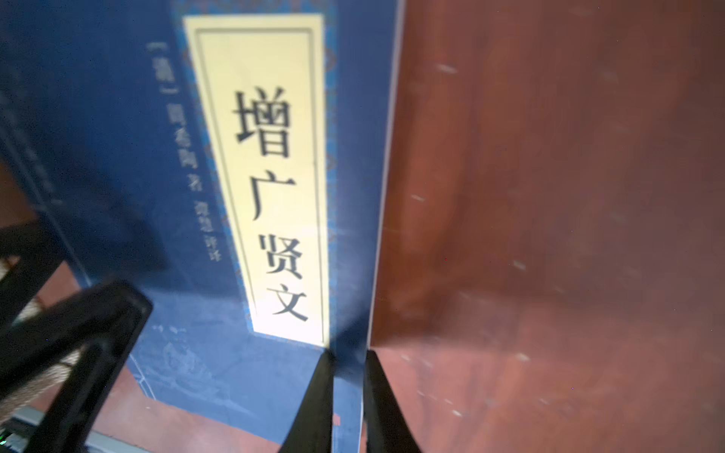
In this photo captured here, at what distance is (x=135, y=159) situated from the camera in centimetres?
7.3

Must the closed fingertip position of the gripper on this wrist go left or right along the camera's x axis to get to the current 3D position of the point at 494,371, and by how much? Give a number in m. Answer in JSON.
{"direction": "right", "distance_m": 0.050}

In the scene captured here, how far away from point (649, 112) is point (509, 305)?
52 millimetres

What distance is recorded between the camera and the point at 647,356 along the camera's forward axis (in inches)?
2.97

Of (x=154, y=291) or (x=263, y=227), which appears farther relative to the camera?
(x=154, y=291)

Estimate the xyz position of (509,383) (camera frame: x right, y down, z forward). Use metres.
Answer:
(0.057, 0.054, 0.092)

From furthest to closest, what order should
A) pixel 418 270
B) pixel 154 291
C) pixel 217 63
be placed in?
pixel 154 291, pixel 418 270, pixel 217 63

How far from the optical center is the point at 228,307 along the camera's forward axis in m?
0.096

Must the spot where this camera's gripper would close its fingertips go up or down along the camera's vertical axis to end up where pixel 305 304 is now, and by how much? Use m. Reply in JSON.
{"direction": "up", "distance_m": 0.025}

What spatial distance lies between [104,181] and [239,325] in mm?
63

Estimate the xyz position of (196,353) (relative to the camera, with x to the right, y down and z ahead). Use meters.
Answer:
(-0.072, 0.054, 0.116)

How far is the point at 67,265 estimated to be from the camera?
0.107 m

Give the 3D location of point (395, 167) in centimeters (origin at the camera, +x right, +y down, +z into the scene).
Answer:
(1.0, -1.4, 6.5)

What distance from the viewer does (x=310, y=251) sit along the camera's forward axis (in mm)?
77

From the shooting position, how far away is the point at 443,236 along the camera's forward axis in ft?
0.233

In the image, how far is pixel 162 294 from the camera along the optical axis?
0.101 m

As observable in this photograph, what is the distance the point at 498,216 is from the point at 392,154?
0.031 metres

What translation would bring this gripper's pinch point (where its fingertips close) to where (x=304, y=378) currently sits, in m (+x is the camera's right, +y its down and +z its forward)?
(-0.022, 0.010, 0.012)

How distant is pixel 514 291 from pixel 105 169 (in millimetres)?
128

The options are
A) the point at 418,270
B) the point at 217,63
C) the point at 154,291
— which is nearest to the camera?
the point at 217,63

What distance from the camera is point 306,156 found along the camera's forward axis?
64 millimetres

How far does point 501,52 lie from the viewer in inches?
1.99

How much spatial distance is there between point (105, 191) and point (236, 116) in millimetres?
57

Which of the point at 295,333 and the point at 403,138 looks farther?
the point at 295,333

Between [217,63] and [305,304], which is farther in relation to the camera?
[305,304]

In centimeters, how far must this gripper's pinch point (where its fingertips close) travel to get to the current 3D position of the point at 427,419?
4.7

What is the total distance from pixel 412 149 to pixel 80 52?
0.277 feet
